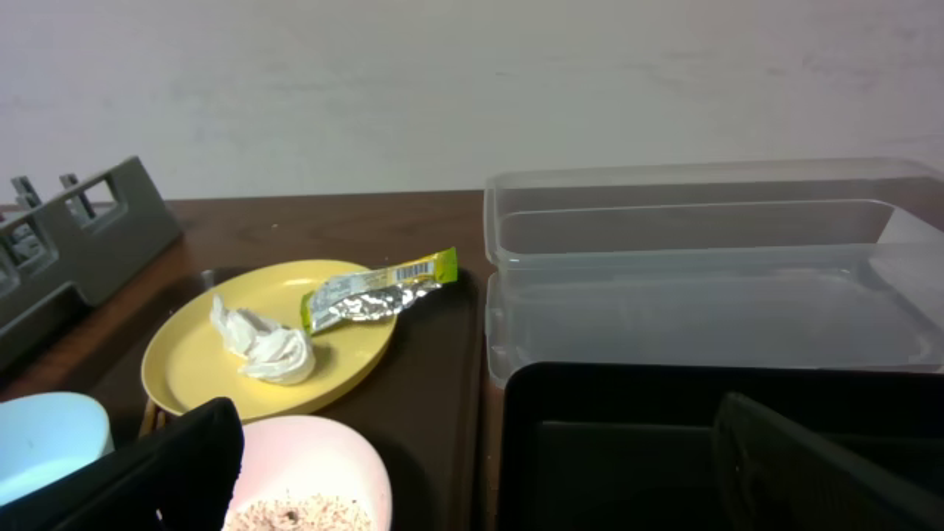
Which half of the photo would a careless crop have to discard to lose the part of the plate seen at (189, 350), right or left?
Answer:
left
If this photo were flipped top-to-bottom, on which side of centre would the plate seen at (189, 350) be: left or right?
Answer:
left
